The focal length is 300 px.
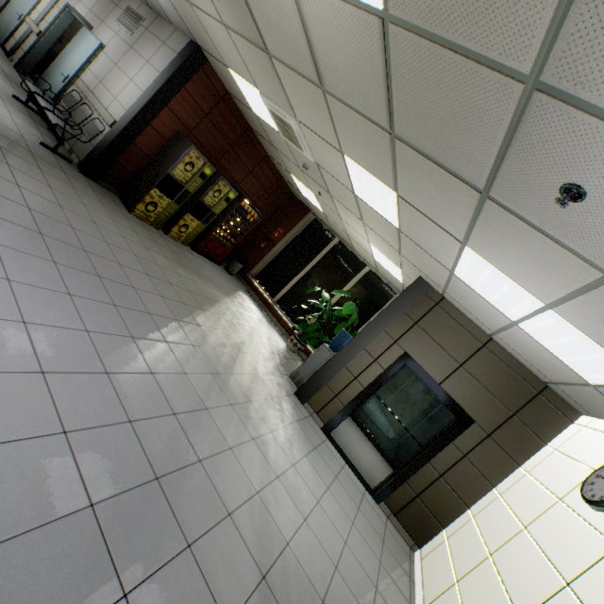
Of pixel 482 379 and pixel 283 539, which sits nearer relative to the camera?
pixel 283 539

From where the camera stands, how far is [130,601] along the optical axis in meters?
1.58

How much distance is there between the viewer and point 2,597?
1.26 m

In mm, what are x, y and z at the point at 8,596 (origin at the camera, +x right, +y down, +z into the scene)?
(-1238, 1246, 1276)

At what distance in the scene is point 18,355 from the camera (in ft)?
6.91

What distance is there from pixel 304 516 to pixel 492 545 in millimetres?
2290

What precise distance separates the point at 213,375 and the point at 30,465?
2358 mm

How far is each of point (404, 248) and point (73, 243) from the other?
188 inches

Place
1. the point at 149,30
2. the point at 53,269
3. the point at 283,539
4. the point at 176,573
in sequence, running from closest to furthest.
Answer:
1. the point at 176,573
2. the point at 283,539
3. the point at 53,269
4. the point at 149,30

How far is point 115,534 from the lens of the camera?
5.75ft

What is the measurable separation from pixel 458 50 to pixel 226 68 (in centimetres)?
509

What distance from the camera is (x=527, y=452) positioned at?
15.0 feet

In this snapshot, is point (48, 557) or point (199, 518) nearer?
point (48, 557)

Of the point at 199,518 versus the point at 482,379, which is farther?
the point at 482,379

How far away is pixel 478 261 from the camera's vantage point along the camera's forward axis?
336 cm

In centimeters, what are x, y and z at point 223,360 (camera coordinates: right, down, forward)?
(-119, 88, 458)

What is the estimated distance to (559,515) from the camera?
10.4 ft

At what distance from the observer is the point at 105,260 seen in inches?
159

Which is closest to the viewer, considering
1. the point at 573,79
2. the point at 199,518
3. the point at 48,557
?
the point at 573,79

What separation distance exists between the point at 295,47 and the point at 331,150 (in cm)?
147

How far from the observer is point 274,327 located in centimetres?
887

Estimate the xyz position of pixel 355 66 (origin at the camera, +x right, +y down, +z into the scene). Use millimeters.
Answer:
(436, -1926, 2471)

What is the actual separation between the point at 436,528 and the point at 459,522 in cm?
40
